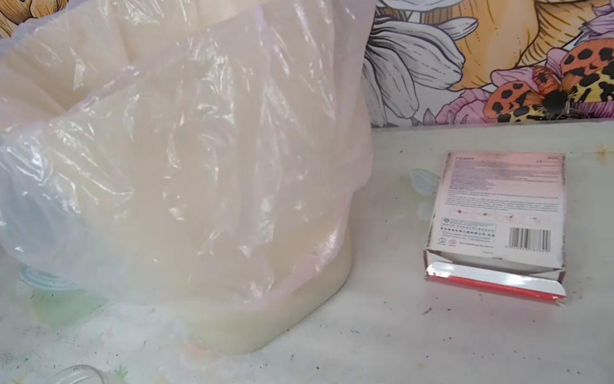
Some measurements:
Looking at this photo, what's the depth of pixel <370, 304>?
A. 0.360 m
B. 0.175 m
A
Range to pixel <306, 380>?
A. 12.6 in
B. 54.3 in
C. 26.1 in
A
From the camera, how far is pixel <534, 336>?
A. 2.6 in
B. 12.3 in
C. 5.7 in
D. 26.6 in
B
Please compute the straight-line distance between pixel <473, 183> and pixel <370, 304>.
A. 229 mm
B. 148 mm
B
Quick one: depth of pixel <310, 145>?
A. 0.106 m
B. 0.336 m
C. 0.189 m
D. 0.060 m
C
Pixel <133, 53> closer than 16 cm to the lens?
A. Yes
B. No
B
